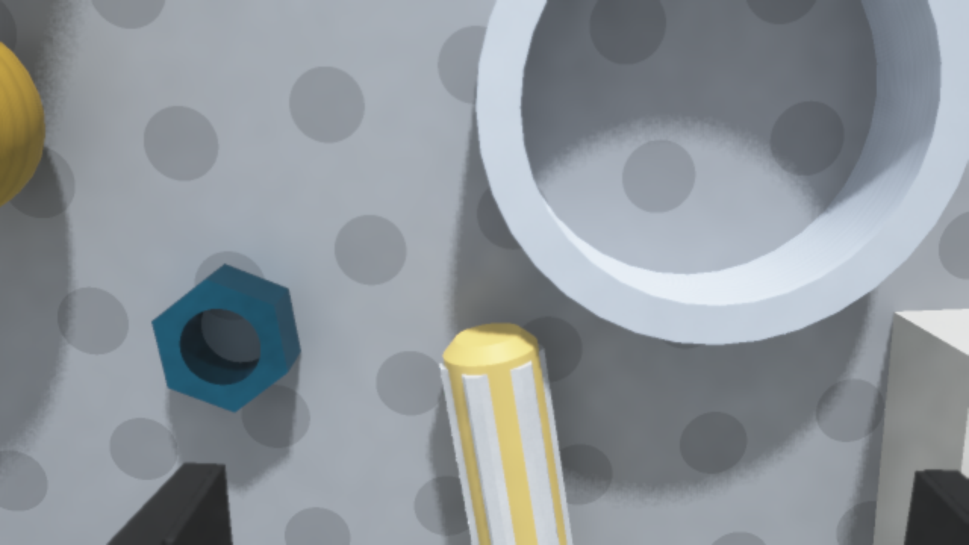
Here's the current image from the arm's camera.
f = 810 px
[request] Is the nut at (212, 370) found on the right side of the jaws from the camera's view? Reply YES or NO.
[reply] NO
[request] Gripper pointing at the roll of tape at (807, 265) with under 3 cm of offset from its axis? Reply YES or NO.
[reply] NO
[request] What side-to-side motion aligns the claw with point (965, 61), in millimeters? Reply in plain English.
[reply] Centering the tool tip on point (965, 61) calls for a sideways translation of 73 mm to the right.
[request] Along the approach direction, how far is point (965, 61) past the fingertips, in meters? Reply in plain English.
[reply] The fingertips would come level with point (965, 61) after a forward move of 0.041 m.
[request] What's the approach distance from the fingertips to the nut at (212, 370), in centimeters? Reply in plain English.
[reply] Along the gripper's pointing direction, the nut at (212, 370) lies ahead of the fingertips by 5.2 cm.
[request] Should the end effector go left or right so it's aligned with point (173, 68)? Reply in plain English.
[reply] Relative to the end effector, point (173, 68) falls on the left.
